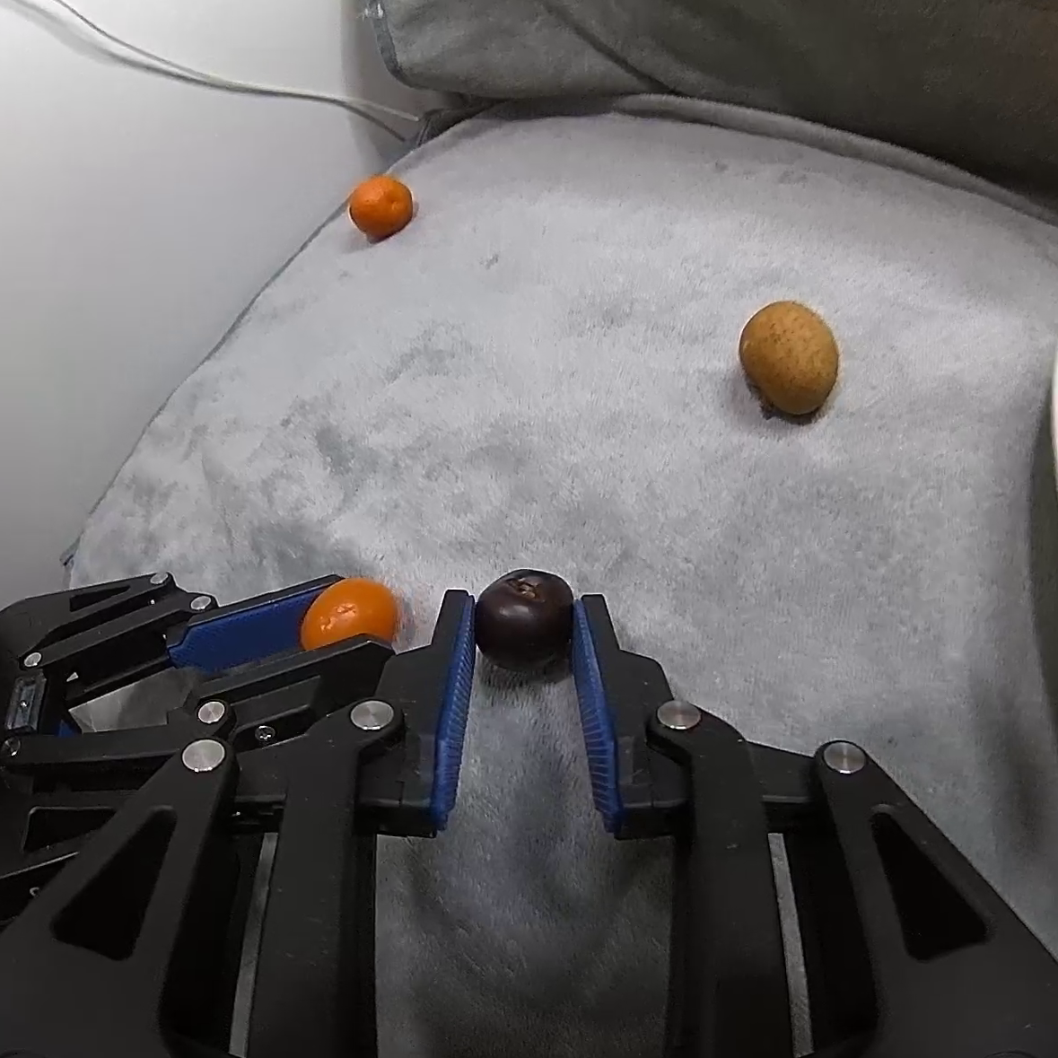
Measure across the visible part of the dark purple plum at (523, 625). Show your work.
Actual size ≈ 2.3 cm
Endpoints: (521, 668), (526, 569)
Size in the image = √((526 − 521)² + (668 − 569)²) = 99 px
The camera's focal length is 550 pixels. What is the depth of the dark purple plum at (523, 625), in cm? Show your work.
Distance = focal length × actual size ÷ size in the image = 550 × 2.3 ÷ 99 = 12.8 cm
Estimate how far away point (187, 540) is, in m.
0.22
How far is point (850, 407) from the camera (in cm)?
12.8
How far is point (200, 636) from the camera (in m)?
0.13
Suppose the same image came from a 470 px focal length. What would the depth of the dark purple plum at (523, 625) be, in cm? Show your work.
Distance = focal length × actual size ÷ size in the image = 470 × 2.3 ÷ 99 = 10.9 cm
